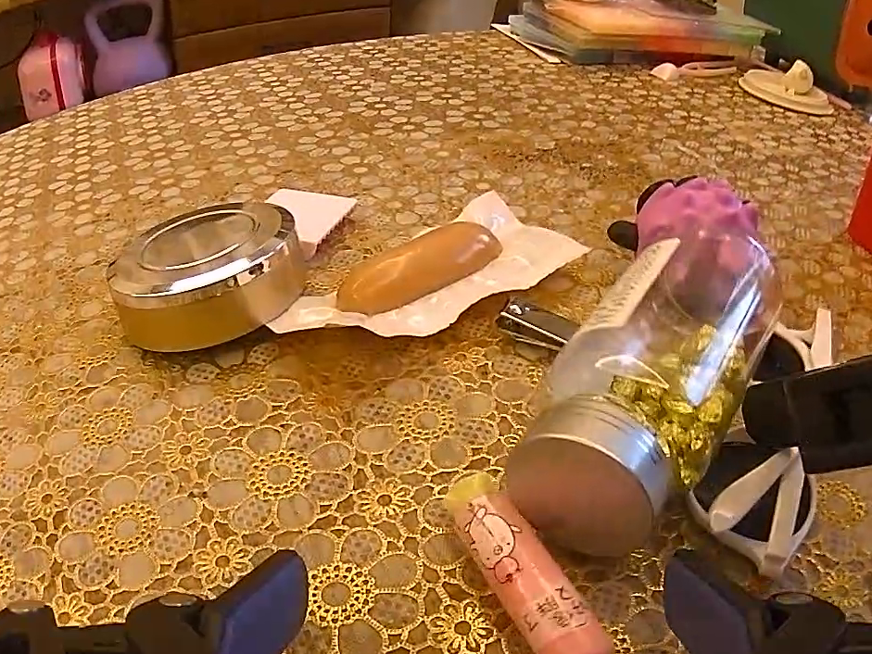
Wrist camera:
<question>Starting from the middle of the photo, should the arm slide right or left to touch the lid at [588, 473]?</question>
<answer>Right.</answer>
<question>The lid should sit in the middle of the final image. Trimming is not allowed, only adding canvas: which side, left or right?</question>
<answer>Right.</answer>
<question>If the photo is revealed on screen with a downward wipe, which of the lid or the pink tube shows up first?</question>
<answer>The lid.</answer>
